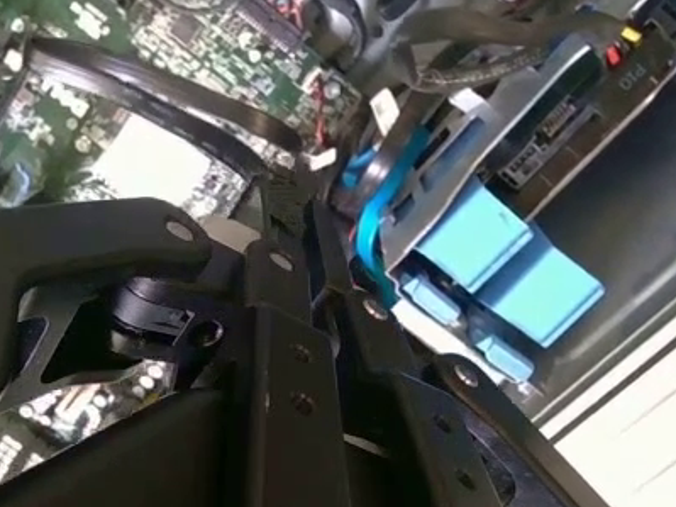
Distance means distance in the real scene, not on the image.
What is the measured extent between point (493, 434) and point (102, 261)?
0.066 meters

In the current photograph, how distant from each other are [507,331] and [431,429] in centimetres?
13.4

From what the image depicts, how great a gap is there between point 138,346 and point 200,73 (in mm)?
238

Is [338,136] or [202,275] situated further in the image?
[338,136]

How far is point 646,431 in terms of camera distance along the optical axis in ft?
1.354

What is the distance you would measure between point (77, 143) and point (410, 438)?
0.286 meters

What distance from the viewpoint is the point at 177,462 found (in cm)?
7.4

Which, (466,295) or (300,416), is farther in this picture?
(466,295)

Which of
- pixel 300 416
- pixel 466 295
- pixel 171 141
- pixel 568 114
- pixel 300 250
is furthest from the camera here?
pixel 171 141

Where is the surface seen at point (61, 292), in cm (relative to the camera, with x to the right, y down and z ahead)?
(-3.8, 0.5, 8.8)

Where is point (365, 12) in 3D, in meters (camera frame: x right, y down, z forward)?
(0.012, -0.112, 0.313)

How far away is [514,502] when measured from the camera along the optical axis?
0.347 ft

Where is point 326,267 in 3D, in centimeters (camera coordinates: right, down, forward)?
(-0.3, 0.3, 13.3)

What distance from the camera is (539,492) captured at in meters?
0.102

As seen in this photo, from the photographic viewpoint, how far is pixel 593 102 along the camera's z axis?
0.621 feet

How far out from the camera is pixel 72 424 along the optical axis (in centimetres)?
38.3

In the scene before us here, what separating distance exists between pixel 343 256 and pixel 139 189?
0.219 meters

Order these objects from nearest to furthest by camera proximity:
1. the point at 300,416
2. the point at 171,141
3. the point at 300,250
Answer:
the point at 300,416 < the point at 300,250 < the point at 171,141

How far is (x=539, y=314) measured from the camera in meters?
0.212

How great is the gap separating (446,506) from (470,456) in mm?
13

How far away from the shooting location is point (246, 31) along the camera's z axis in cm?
30.8

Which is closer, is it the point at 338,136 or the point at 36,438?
the point at 338,136

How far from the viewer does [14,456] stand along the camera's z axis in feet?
1.232
